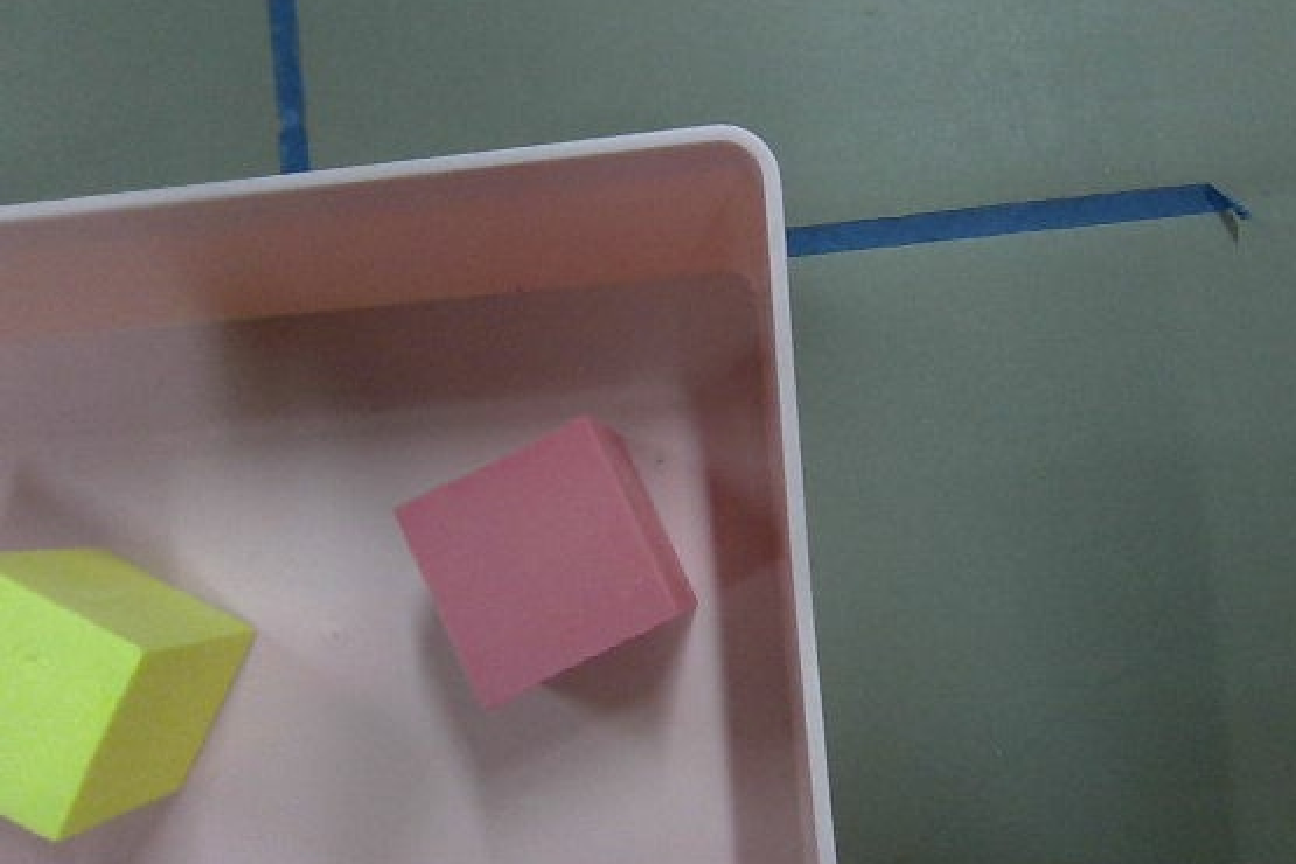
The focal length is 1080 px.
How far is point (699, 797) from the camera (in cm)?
35.5
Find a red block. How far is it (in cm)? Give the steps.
Pixel: (542, 549)
Endpoints: (497, 463), (591, 656)
Apparent size = √((591 − 497)² + (656 − 463)²) = 215 px
Physical size ≈ 6.0 cm
Depth = focal length × physical size ÷ apparent size = 1080 × 6.0 ÷ 215 = 30.1 cm
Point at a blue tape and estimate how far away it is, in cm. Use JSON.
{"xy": [276, 1], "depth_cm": 37.8}
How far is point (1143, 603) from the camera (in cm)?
35.2
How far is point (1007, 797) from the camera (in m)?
0.35
